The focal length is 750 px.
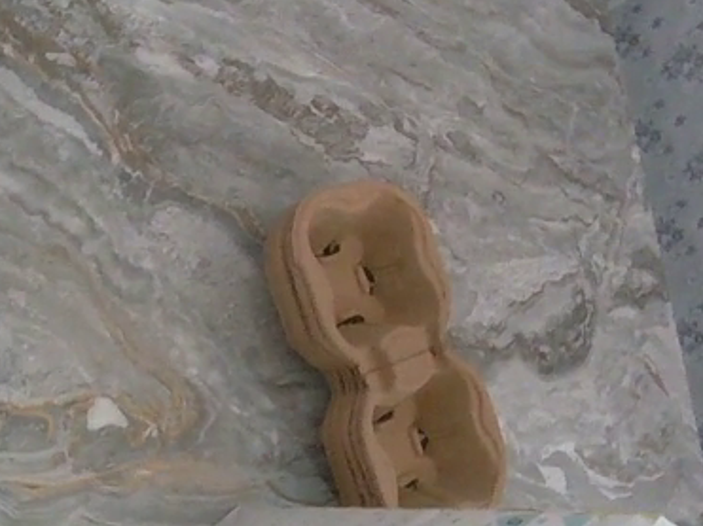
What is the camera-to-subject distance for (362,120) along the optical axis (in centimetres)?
56.1

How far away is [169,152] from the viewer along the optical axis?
456 mm

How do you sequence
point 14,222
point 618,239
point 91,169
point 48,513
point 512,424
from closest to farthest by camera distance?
point 48,513, point 14,222, point 91,169, point 512,424, point 618,239

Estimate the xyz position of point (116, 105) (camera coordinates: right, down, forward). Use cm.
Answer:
(-13.8, -9.2, 44.4)

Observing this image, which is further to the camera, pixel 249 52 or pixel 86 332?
pixel 249 52

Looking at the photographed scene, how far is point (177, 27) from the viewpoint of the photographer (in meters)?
0.48

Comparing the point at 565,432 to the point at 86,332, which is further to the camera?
the point at 565,432

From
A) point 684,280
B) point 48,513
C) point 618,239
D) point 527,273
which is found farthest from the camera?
point 684,280

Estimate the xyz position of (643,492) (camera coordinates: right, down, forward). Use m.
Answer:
(0.260, 0.204, 0.646)

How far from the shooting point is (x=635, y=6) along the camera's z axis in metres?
0.88

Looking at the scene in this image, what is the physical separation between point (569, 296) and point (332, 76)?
280mm

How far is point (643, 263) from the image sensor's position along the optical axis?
29.07 inches

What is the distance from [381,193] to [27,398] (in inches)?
8.96

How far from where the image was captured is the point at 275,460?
44.1 centimetres

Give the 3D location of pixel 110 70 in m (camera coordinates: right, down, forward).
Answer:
(-0.142, -0.113, 0.448)

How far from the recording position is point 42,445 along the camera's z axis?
366 mm

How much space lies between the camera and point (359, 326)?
1.484ft

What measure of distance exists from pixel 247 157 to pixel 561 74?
15.03 inches

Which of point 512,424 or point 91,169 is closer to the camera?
point 91,169

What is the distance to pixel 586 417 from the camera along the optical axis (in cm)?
62.6

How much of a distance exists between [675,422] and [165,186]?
1.745ft

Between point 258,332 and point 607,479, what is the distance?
35.1 centimetres

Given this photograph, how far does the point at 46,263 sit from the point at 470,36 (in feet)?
1.40
